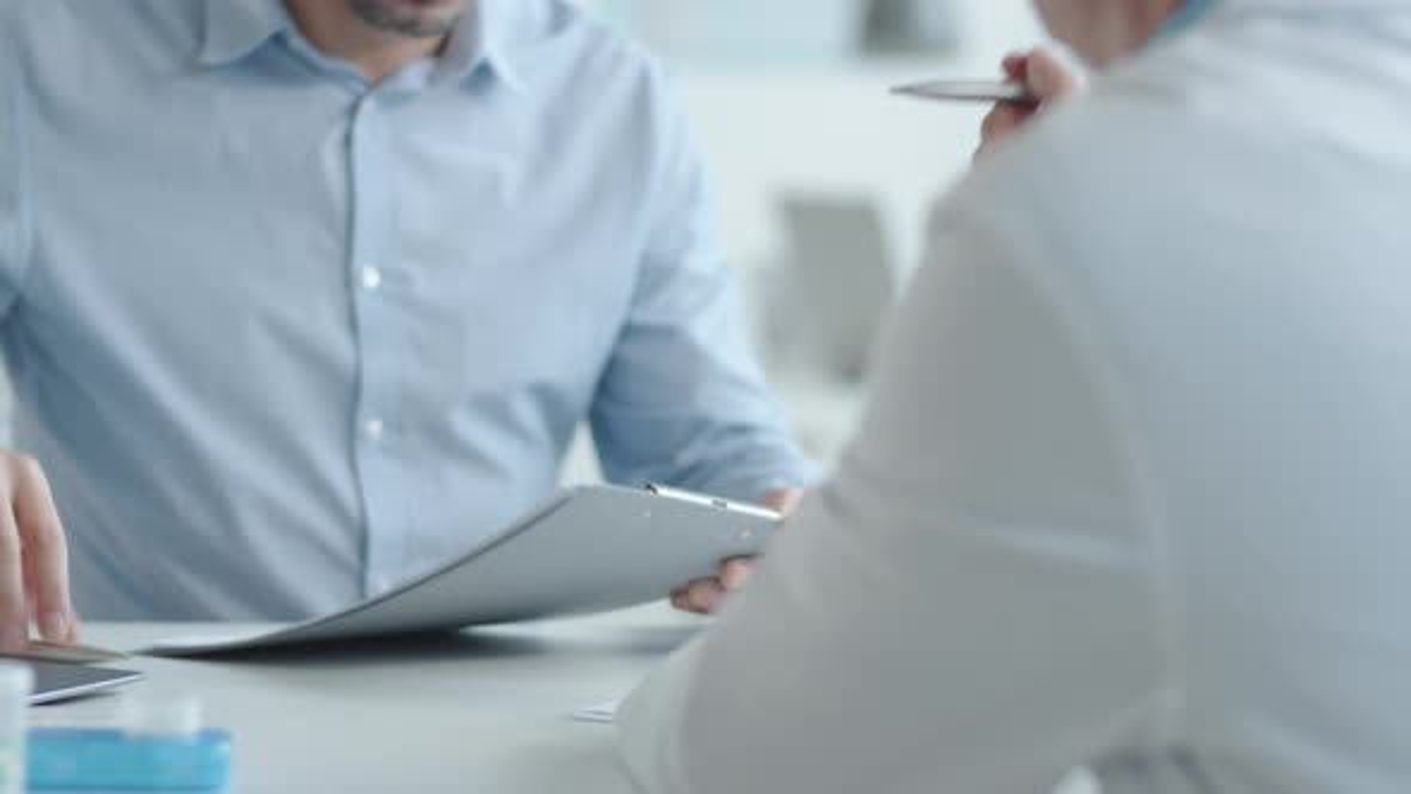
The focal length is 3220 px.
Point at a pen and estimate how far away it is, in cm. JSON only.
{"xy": [967, 92], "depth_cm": 156.1}
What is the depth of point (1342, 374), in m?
1.148
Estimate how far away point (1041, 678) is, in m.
1.166
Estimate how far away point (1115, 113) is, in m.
1.178
